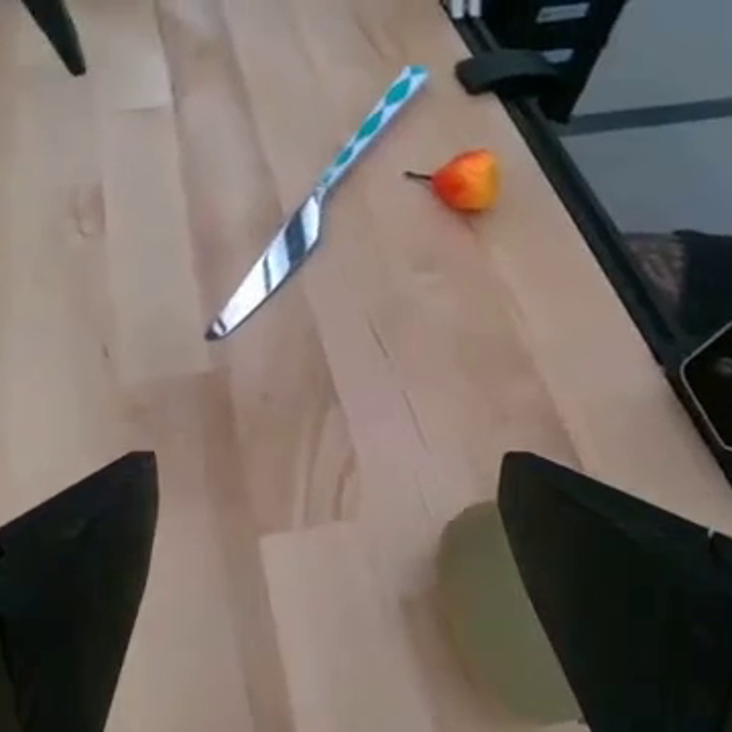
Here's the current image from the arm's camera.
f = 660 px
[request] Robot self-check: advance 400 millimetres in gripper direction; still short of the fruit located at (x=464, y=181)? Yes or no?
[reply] No.
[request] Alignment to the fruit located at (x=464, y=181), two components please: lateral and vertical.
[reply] Right 86 millimetres; up 32 millimetres.
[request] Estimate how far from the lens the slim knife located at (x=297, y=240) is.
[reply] 336 millimetres.
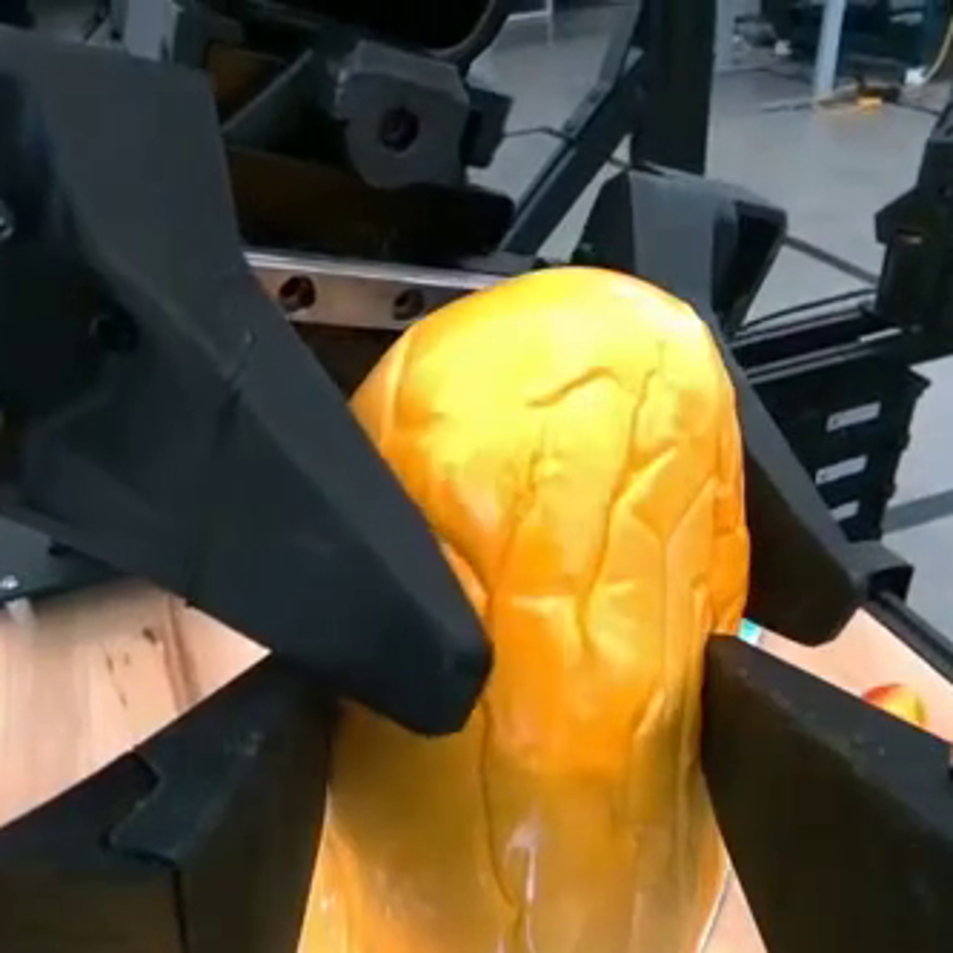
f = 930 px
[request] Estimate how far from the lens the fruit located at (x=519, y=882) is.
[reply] 97 millimetres.
